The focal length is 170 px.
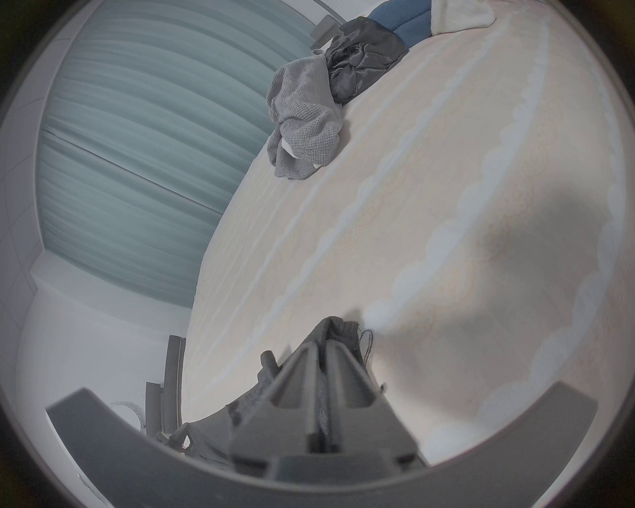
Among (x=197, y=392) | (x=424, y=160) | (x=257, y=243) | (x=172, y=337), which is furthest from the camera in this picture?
(x=172, y=337)

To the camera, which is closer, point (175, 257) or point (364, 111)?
point (364, 111)

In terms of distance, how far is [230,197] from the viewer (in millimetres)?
1354

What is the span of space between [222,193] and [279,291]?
1475 millimetres

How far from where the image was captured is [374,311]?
96 millimetres

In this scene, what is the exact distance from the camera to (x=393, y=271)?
9.6 cm

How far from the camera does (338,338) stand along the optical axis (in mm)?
90

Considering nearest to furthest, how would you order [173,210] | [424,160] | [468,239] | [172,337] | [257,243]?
[468,239], [424,160], [257,243], [173,210], [172,337]

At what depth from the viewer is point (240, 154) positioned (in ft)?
3.789

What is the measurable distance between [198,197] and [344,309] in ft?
5.340

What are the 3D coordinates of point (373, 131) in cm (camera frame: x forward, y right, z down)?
(15.3, 6.1, -13.2)

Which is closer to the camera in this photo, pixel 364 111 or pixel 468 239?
pixel 468 239

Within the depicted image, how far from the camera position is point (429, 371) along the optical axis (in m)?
0.063

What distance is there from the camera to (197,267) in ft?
5.567

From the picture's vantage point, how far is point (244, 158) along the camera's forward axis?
1189 mm

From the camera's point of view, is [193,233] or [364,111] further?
[193,233]

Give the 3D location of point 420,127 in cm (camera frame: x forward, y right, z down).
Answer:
(10.8, 8.6, -10.6)

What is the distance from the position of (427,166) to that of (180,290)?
256.6 cm

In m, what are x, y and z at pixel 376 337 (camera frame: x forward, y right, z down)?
(0.089, 0.034, 0.047)

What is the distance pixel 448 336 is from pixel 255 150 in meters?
1.501

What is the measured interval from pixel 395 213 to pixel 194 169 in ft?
5.134

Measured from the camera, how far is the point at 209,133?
0.972 meters

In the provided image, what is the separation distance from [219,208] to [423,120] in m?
1.628
